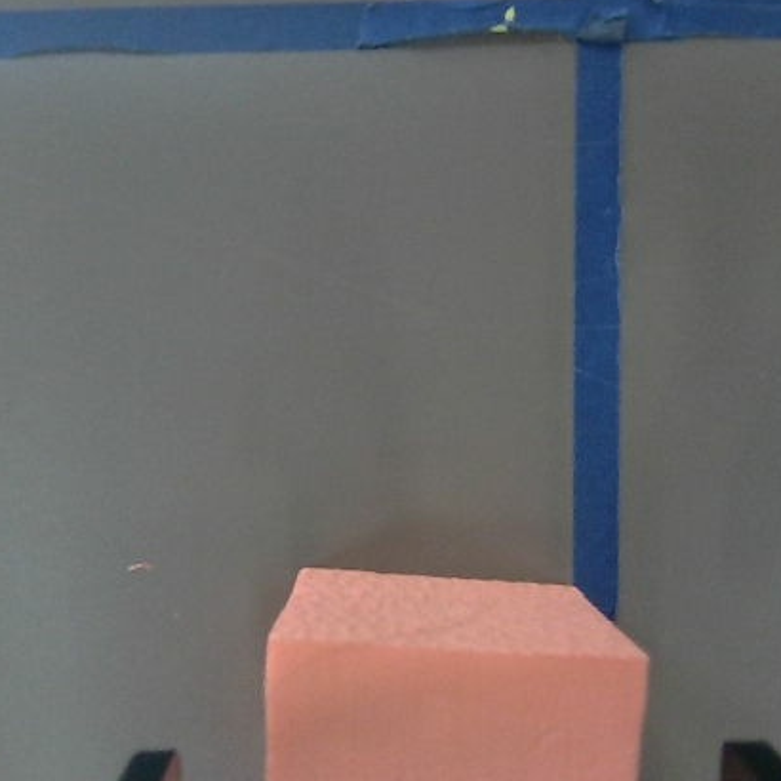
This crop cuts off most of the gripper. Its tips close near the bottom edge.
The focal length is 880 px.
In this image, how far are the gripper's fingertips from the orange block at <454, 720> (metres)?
0.035
